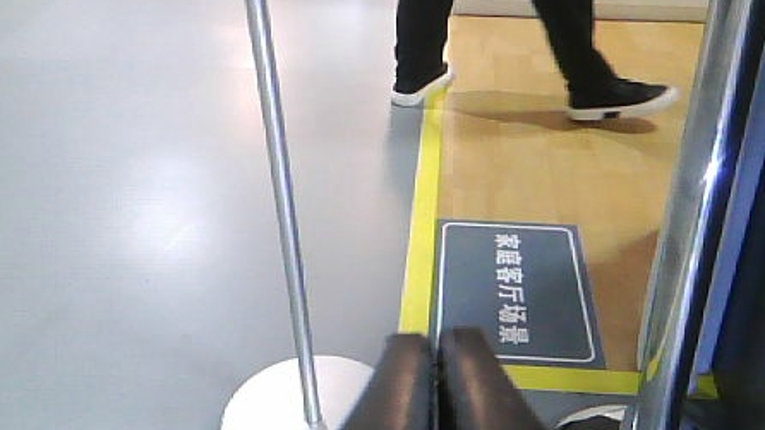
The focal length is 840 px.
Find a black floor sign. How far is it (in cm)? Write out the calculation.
Position in the image: (512, 280)
Endpoints: (436, 289), (588, 297)
Size in pixels = sqrt((588 - 436)^2 + (297 - 289)^2) = 152 px
Actual size ≈ 28.9 cm
Depth = focal length * actual size / size in pixels = 840 * 28.9 / 152 = 159.7 cm
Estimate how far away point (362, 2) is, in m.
3.061
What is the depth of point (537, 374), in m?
1.425
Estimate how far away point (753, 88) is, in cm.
86.2
